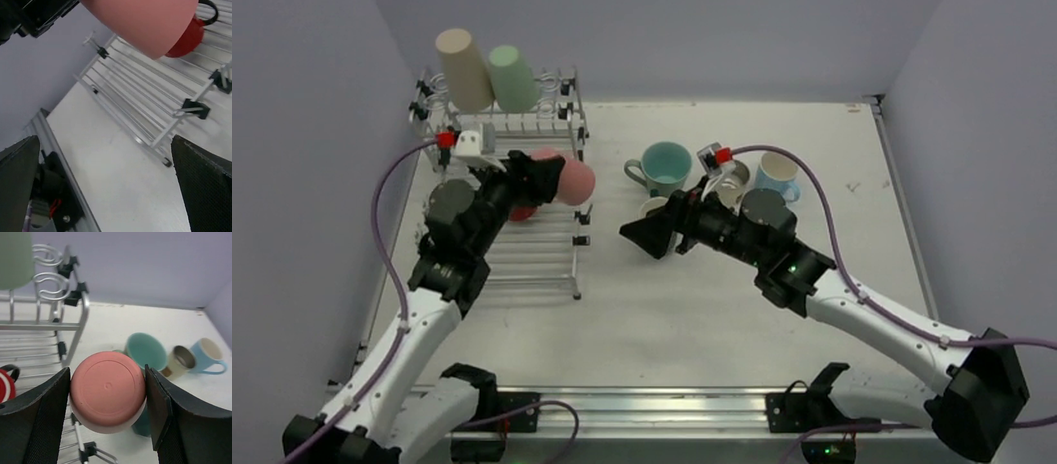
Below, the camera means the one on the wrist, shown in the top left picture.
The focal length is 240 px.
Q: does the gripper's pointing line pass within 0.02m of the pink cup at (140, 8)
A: No.
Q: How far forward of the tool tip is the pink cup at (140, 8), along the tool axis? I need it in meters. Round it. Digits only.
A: 0.14
